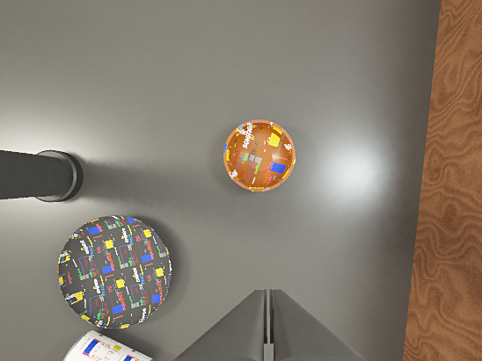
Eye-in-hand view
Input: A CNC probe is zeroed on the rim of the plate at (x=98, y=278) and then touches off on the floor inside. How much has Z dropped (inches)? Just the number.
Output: 0.9
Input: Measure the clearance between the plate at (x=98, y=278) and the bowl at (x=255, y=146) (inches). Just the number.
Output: 6.2
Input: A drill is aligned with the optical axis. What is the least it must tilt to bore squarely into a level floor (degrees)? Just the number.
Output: 6
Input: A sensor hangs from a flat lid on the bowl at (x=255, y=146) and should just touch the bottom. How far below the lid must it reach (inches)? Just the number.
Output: 1.6
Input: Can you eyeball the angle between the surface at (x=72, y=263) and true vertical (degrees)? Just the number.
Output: 57
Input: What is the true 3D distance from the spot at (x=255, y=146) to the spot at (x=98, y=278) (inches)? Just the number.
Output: 14.3
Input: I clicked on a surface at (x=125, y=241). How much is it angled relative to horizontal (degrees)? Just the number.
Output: 0
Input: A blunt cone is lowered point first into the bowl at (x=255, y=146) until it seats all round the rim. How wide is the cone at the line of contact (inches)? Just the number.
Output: 4.2
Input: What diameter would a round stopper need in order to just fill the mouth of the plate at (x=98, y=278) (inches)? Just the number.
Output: 7.4
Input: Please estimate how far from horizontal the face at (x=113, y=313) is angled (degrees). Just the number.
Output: 27
